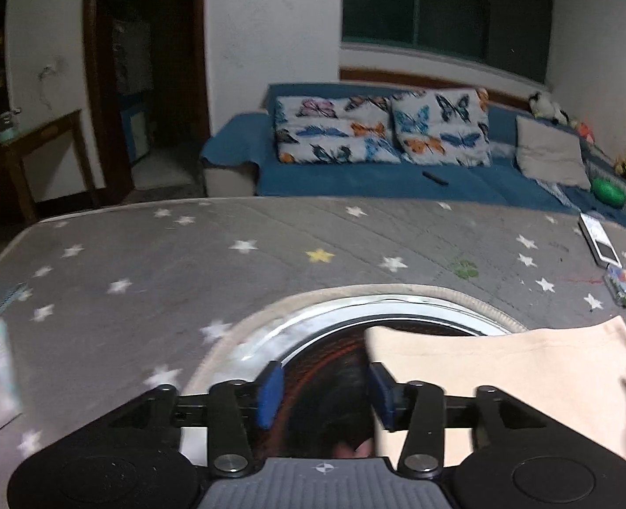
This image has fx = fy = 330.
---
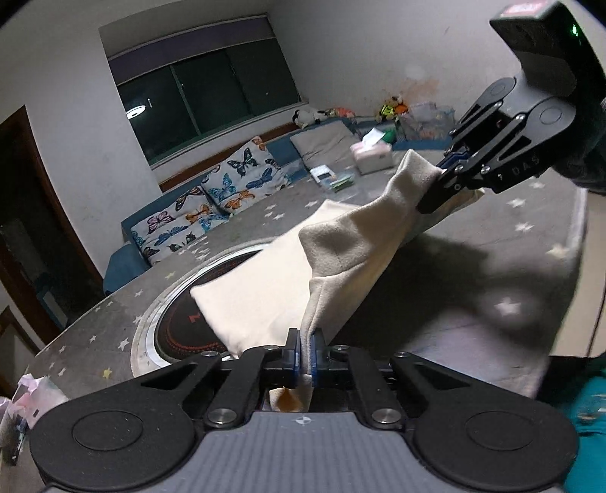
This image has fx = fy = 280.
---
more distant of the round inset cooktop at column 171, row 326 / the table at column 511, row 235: the round inset cooktop
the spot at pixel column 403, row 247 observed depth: 32 cm
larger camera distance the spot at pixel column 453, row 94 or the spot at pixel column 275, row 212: the spot at pixel column 453, row 94
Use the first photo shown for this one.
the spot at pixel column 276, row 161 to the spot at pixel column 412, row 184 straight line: 64 cm
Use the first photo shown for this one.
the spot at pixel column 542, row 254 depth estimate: 35 cm
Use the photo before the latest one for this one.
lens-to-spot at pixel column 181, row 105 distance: 301 cm
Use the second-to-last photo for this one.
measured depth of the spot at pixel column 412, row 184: 134 cm
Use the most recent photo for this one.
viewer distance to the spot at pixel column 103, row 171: 164 cm
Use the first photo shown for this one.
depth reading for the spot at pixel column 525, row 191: 144 cm
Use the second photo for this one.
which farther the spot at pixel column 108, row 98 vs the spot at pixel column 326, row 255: the spot at pixel column 108, row 98
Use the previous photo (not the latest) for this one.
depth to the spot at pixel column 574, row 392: 18 cm
